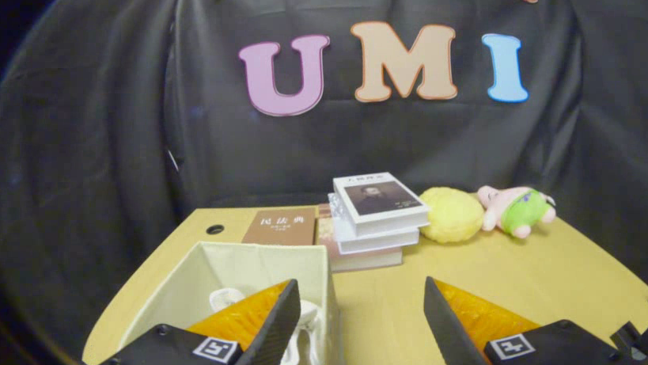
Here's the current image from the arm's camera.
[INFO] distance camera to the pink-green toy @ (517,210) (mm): 494
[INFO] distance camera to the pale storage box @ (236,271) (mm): 347
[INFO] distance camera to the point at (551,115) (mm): 718
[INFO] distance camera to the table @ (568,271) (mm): 333
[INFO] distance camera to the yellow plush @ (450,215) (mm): 515
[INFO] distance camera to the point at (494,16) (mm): 609
